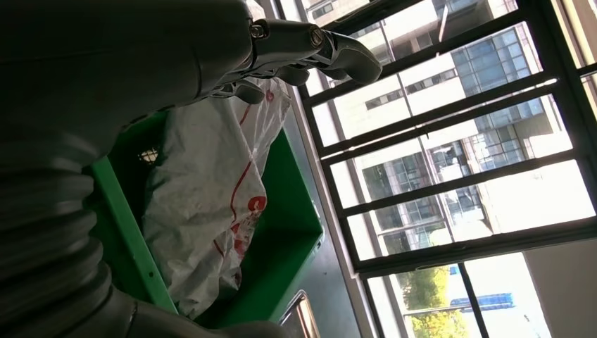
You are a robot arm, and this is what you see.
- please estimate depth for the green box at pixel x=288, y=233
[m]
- 0.59 metres
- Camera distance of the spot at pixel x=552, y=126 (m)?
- 2.28 metres
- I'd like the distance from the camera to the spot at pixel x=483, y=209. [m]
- 2.49 metres
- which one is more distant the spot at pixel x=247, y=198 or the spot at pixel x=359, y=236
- the spot at pixel x=359, y=236
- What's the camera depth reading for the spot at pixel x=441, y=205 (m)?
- 2.62 metres
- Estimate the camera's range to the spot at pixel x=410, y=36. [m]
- 2.65 metres
